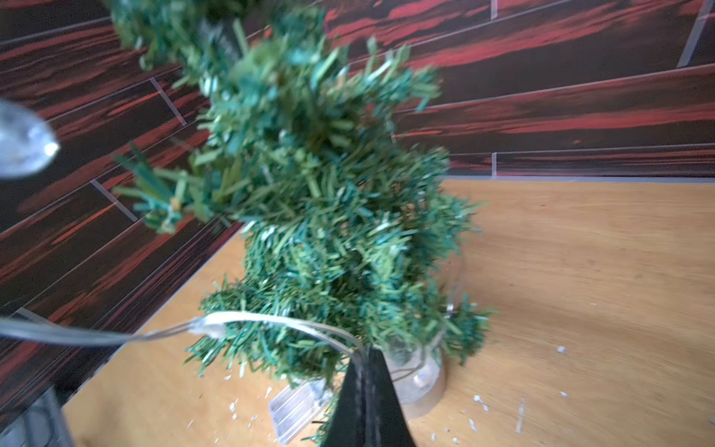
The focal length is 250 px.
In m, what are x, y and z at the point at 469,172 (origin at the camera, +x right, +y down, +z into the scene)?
(0.252, -0.108, 0.584)

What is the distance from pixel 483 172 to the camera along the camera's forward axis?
56.7cm

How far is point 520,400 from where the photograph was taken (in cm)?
27.0

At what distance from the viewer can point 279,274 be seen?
0.585 ft

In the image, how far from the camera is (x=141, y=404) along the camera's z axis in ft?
1.382

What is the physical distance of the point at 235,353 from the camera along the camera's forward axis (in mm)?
158

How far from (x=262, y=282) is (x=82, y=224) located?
2.062ft

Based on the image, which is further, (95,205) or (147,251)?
(147,251)

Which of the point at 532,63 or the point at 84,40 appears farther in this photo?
the point at 84,40

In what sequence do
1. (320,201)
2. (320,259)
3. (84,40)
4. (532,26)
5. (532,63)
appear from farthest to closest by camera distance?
(84,40) → (532,63) → (532,26) → (320,259) → (320,201)

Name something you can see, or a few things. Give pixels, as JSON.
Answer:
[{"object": "clear battery box", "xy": [298, 410]}]

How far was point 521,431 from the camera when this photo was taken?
0.828 ft

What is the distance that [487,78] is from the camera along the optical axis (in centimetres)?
44.7

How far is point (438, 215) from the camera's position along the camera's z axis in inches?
5.86

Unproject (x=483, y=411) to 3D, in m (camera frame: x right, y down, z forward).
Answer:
(0.133, 0.194, 0.273)

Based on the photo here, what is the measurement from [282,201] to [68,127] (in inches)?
27.89

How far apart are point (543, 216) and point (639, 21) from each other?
0.864 ft

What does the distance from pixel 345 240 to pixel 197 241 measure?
0.762 metres
